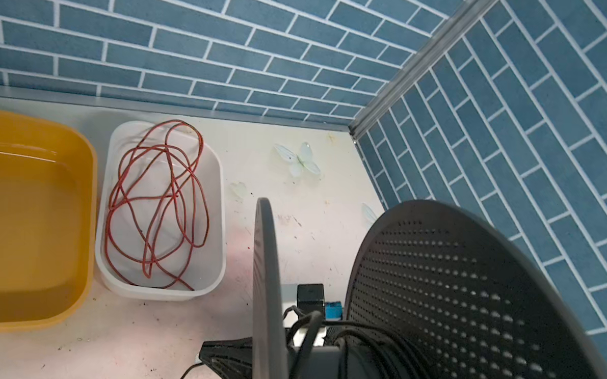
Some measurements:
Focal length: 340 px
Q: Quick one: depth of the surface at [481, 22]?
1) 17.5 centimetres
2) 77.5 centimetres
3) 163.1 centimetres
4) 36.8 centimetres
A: 2) 77.5 centimetres
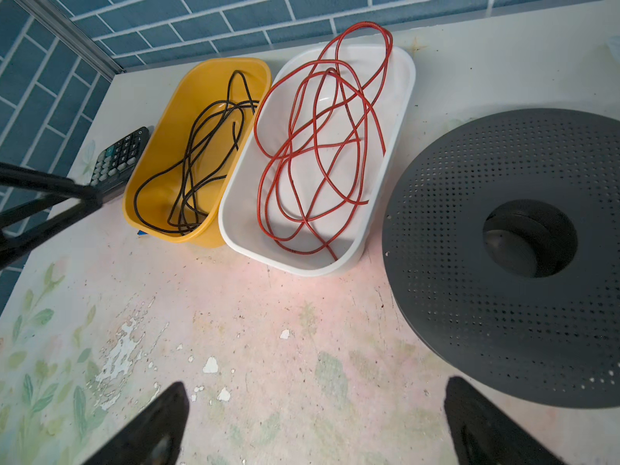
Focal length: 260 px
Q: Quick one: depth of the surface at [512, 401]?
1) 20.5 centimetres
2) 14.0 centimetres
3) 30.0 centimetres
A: 1) 20.5 centimetres
